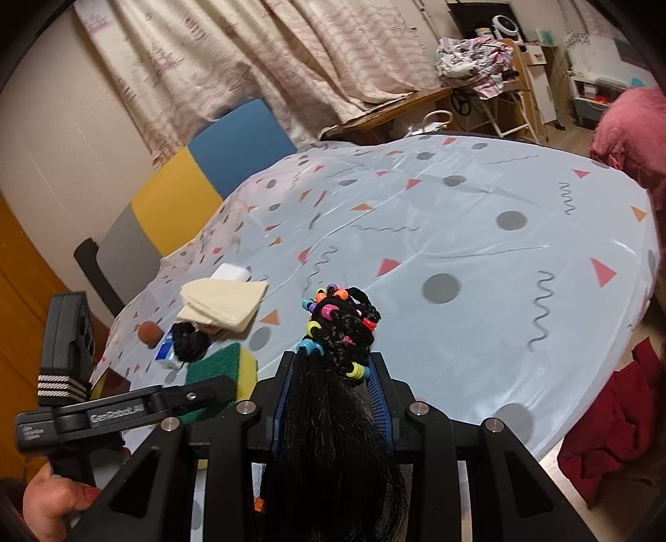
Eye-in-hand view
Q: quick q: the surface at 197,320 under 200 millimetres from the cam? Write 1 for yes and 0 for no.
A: 0
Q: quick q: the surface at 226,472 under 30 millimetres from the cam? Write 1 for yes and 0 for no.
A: 0
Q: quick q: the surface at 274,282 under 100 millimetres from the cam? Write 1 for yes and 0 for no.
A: 0
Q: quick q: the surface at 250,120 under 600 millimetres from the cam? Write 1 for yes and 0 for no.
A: 0
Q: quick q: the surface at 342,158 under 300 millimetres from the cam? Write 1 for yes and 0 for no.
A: 0
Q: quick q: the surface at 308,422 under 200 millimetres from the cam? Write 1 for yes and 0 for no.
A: 1
